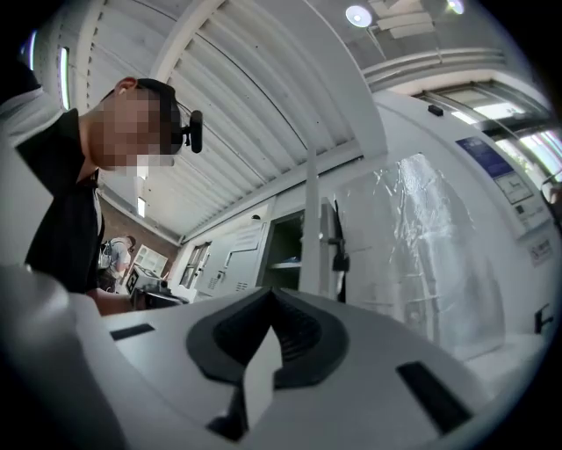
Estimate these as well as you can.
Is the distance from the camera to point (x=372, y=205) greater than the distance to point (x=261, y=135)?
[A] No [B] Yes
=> A
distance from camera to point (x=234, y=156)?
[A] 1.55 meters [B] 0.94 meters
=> A
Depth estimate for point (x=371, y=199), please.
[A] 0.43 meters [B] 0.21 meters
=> A
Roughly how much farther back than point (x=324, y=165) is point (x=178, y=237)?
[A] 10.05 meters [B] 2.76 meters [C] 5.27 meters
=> B
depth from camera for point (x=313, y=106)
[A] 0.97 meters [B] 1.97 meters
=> A
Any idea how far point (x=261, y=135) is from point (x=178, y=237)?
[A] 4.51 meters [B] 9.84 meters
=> A
